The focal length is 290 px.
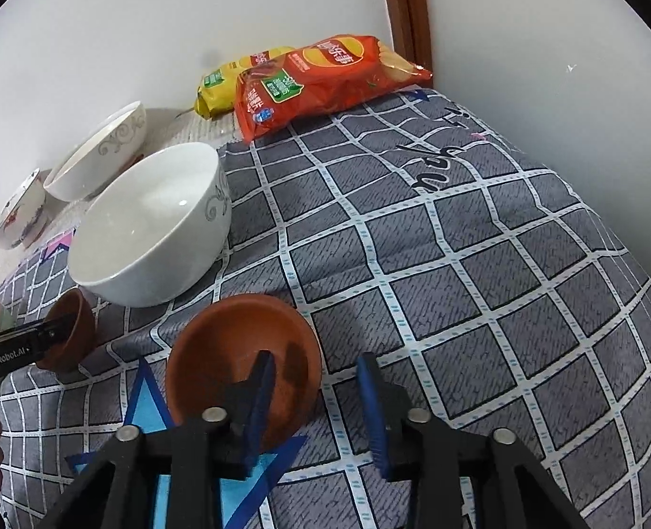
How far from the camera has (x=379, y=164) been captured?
0.197 m

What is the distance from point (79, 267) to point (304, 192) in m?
0.160

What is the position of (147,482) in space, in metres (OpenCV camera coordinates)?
(-0.045, 0.055, 0.048)

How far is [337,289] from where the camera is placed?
15.0 centimetres

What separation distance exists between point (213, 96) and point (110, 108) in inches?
9.45

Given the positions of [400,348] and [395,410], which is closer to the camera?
[395,410]

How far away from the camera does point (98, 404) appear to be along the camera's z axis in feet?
0.439

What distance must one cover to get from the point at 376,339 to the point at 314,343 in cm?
3.5

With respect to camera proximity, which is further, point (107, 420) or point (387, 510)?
point (107, 420)

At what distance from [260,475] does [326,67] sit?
32.0cm

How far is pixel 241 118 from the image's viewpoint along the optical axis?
0.249m

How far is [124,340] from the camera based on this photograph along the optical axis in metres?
0.147

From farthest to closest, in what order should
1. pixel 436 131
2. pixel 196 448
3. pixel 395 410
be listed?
pixel 436 131 → pixel 395 410 → pixel 196 448

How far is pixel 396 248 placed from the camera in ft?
0.510

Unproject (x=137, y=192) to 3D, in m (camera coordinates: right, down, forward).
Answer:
(-0.145, -0.059, 0.189)

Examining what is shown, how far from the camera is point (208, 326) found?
0.125 m

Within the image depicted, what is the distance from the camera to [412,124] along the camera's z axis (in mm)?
235

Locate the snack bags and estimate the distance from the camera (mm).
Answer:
(328, 80), 235 mm
